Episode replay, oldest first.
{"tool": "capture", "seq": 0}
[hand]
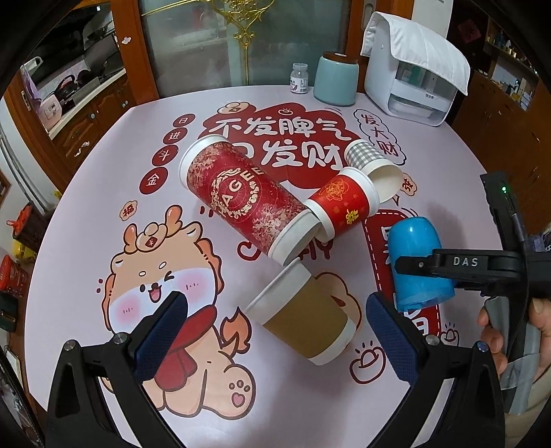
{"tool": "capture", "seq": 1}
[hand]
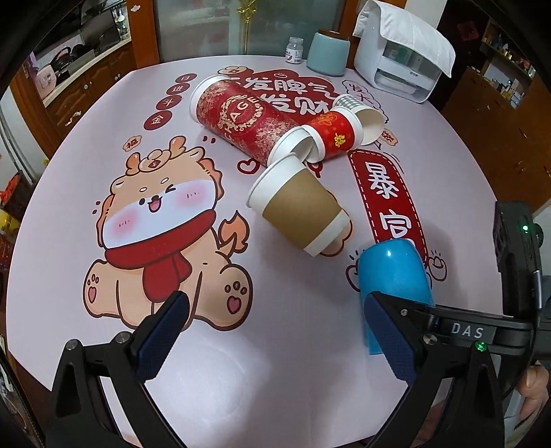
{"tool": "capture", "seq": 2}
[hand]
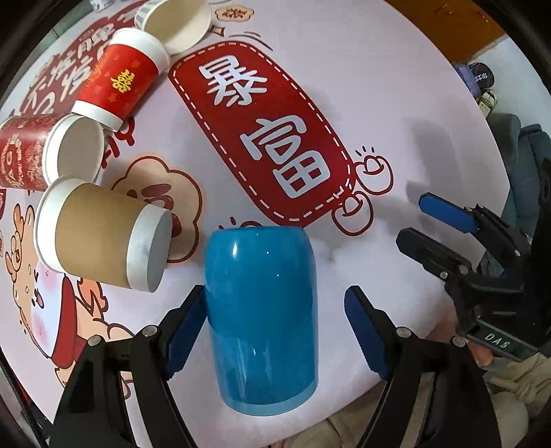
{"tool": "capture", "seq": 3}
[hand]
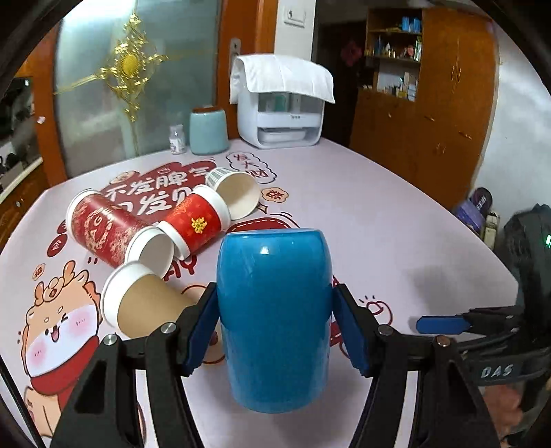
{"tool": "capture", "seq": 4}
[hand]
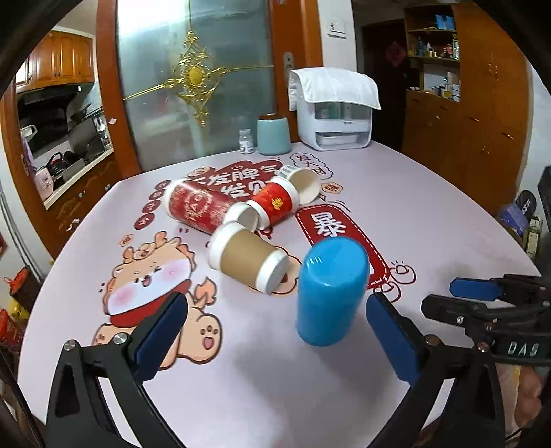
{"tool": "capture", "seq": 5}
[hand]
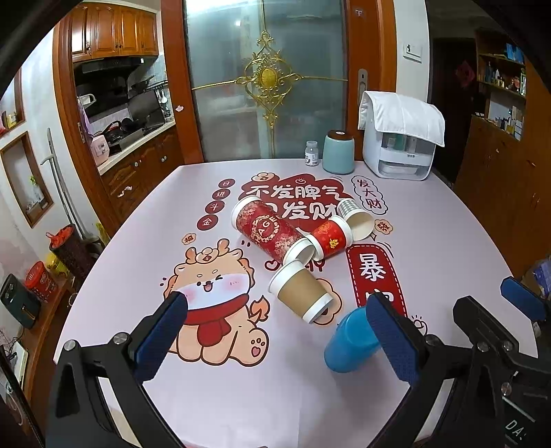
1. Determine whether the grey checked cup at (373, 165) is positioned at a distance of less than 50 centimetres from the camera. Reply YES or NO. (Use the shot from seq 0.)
YES
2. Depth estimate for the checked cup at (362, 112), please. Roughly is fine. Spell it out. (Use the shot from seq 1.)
twenty-six centimetres
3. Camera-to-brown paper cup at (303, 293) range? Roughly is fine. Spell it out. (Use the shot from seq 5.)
twenty-nine centimetres
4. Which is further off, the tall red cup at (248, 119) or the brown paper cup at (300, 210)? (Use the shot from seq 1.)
the tall red cup
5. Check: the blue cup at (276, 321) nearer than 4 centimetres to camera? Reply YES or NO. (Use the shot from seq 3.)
NO
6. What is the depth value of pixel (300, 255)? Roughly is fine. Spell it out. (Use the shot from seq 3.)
nine centimetres
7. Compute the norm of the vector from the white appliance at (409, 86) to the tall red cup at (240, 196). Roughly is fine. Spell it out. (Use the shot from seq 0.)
fifty-one centimetres
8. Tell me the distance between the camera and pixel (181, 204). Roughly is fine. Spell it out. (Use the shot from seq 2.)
fourteen centimetres
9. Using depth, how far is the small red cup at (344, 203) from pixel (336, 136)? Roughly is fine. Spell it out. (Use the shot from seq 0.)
twenty-three centimetres
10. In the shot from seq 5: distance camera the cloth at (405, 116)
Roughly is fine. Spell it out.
forty-nine centimetres
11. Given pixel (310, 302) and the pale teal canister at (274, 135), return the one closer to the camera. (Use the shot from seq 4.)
pixel (310, 302)
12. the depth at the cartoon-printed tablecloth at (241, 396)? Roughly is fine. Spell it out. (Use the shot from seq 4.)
sixteen centimetres
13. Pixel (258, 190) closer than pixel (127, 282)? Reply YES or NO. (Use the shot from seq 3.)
NO
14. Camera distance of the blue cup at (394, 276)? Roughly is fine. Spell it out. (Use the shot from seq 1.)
sixteen centimetres
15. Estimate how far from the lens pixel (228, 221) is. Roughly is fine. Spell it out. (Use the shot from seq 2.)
fifteen centimetres
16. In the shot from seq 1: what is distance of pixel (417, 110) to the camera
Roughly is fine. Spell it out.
forty-six centimetres
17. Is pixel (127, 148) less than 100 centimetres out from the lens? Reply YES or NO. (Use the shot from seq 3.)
YES
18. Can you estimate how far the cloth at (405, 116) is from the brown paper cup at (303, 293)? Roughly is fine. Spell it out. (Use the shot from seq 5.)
sixty-one centimetres
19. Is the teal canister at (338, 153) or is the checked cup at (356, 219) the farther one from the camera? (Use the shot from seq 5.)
the teal canister
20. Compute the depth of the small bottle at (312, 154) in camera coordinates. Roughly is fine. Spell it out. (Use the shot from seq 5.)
seventy-one centimetres
